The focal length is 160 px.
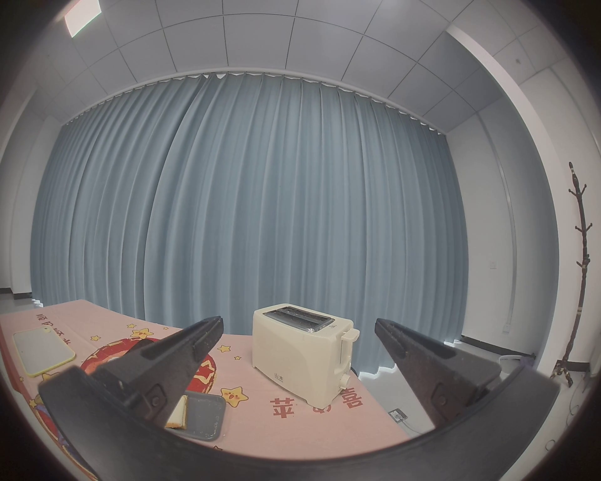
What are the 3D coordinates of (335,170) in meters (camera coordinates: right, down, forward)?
(0.272, -0.541, 1.185)

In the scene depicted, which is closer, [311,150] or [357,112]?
[311,150]

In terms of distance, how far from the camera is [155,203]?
892mm

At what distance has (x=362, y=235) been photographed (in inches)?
46.45

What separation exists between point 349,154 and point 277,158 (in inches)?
23.47

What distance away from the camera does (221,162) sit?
41.01 inches

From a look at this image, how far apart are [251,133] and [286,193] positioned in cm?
58.6

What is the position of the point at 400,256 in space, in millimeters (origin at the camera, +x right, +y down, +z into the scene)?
(832, 125, 1222)

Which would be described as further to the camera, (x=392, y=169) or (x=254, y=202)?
(x=392, y=169)

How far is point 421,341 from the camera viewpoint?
0.199ft

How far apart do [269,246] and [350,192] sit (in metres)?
0.725

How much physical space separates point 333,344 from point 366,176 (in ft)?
4.218

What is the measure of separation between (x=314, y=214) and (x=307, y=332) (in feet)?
3.032

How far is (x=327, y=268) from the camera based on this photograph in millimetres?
1113

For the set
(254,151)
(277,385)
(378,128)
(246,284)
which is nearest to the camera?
(277,385)

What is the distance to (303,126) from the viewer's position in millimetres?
1179

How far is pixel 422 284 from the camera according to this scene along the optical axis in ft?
4.106

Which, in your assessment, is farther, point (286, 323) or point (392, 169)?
point (392, 169)

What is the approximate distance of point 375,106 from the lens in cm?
136.6

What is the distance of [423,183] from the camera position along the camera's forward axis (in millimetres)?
1337

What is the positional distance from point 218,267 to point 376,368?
151.6cm

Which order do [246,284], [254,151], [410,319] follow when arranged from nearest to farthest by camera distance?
[246,284] → [254,151] → [410,319]

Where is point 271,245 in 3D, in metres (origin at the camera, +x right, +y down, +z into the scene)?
(-0.187, 0.033, 1.064)
